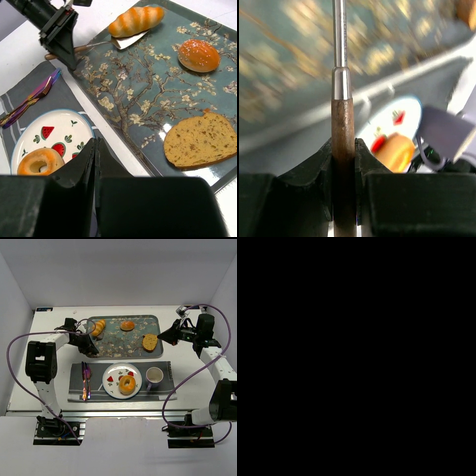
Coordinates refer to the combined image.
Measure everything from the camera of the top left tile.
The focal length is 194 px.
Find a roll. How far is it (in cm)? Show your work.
Location: (136, 20)
Edge pixels: (109, 30), (163, 9)
Apparent size = sqrt((163 - 109)^2 + (30 - 9)^2) = 58 px
Actual size ≈ 13.3 cm
Distance = focal length * actual size / apparent size = 194 * 13.3 / 58 = 44.5 cm
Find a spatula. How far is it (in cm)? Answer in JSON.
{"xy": [130, 40], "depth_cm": 47.1}
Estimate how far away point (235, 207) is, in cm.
27.4
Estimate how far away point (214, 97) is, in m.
0.350
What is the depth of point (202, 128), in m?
0.312
